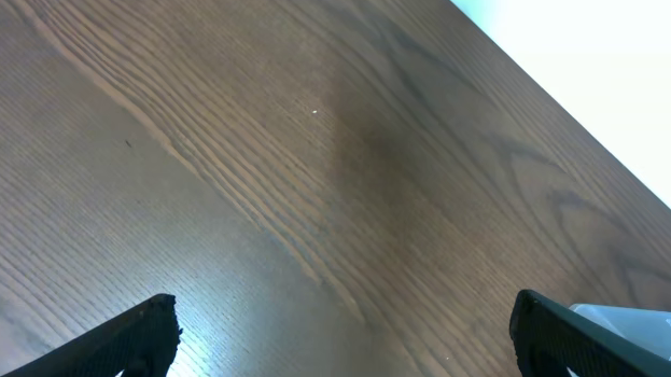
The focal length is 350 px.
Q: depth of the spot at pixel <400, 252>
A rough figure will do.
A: Close to 37 cm.
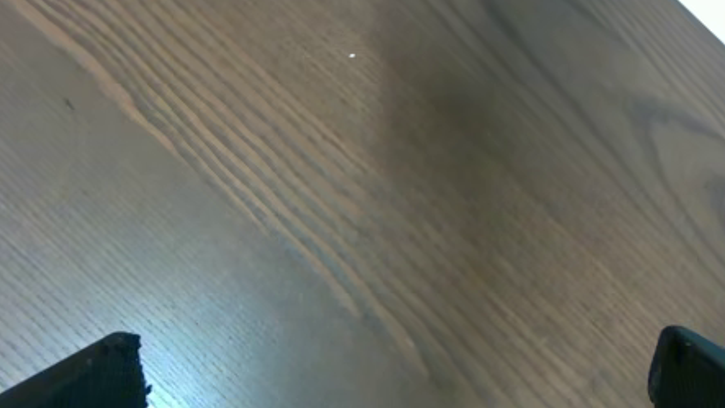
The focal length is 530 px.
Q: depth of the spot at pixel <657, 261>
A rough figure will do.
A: Close to 39 cm.
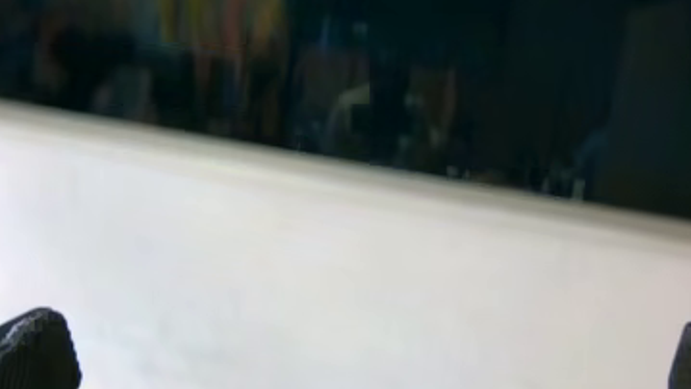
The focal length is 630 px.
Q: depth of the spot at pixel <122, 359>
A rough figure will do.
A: Close to 73 cm.
